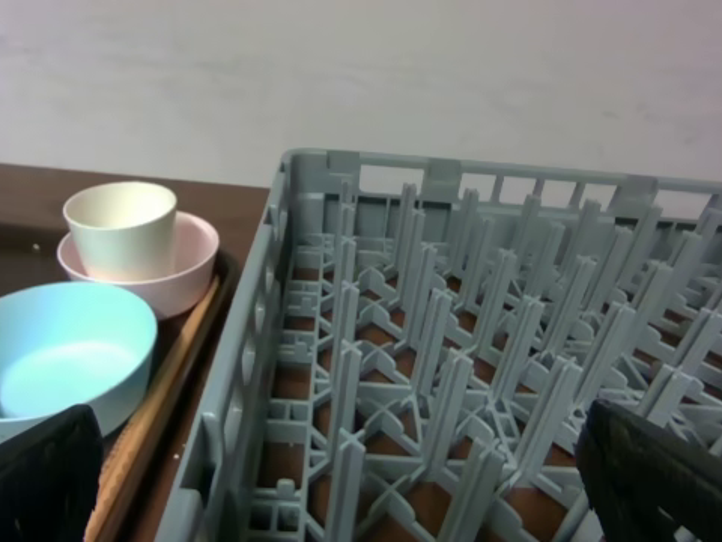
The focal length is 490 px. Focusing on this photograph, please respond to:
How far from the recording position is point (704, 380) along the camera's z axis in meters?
0.367

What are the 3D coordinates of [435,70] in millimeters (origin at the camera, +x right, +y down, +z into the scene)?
(79, -214, 524)

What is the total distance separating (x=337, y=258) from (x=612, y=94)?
0.363m

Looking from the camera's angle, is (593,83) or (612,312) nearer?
(612,312)

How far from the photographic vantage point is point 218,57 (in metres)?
0.520

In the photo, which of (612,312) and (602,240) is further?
(602,240)

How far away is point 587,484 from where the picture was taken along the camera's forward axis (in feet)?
0.320

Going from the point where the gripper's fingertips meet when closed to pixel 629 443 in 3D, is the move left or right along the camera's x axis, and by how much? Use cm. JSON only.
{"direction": "right", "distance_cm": 5.2}

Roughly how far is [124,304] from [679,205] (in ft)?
1.661

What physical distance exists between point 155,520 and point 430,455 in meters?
0.144

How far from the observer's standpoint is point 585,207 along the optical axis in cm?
42.1

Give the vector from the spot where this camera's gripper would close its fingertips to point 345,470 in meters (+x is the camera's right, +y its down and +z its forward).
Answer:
(-0.001, 0.048, 0.106)

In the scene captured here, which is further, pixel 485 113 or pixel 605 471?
pixel 485 113

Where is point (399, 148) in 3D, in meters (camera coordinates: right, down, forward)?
(0.044, -0.142, 0.569)

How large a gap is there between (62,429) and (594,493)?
0.316 ft

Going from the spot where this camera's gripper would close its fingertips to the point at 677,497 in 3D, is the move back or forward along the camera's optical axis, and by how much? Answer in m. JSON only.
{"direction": "back", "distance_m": 0.020}

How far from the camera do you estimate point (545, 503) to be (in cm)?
26.9

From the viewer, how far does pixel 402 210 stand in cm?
43.2

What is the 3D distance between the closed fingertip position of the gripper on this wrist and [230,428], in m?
0.110

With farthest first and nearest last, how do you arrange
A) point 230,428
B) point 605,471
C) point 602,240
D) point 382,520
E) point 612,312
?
point 602,240 > point 612,312 > point 382,520 > point 230,428 > point 605,471

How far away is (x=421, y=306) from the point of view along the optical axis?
1.166 feet

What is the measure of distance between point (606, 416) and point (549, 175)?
1.288 ft

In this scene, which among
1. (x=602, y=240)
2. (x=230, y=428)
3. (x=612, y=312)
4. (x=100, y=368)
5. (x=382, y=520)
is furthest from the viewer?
(x=602, y=240)

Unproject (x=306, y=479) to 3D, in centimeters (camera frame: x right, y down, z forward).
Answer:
(-2.8, 10.6, 24.7)

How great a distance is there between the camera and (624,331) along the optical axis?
28.6 cm

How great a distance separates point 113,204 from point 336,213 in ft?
0.615

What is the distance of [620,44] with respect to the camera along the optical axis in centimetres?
51.0
